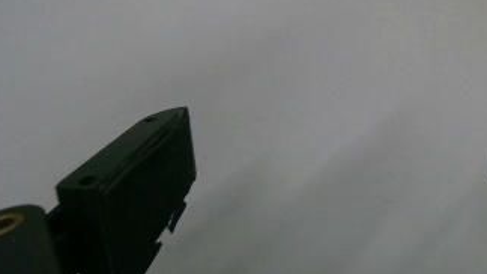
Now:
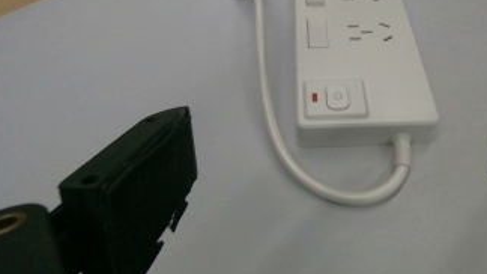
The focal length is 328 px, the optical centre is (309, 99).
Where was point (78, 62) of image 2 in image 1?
out of view
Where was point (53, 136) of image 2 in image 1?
out of view
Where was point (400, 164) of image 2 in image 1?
out of view
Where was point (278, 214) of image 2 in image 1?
out of view
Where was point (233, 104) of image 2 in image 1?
out of view
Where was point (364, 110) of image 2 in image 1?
out of view
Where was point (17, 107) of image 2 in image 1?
out of view
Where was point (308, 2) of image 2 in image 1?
out of view
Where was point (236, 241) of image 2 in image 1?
out of view
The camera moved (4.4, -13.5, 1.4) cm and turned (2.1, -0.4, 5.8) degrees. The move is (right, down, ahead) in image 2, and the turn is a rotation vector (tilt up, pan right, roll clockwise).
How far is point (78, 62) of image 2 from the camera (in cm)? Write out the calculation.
Match in image 1: out of view, so can't triangulate
Depth: about 24.8 cm
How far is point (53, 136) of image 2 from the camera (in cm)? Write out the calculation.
Match in image 1: out of view, so can't triangulate
Depth: about 21.2 cm
